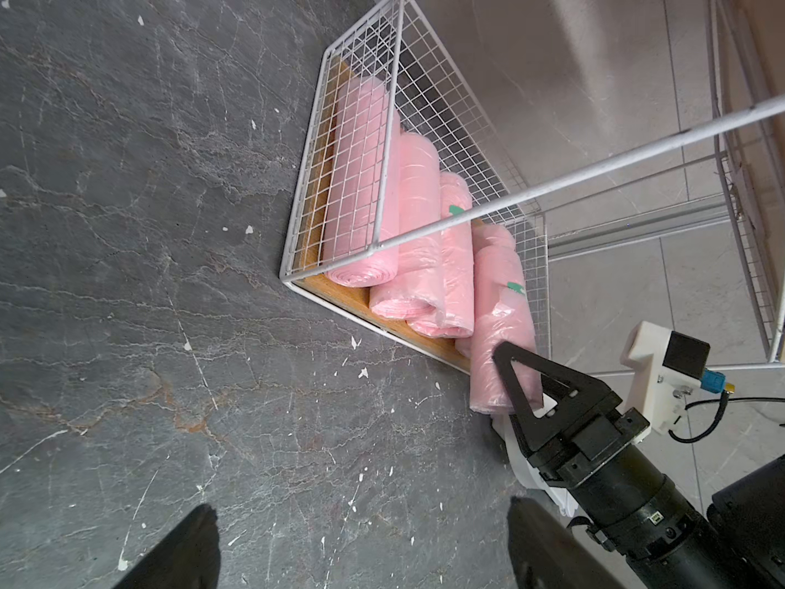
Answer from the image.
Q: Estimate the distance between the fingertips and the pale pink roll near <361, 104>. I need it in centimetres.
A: about 25.2 centimetres
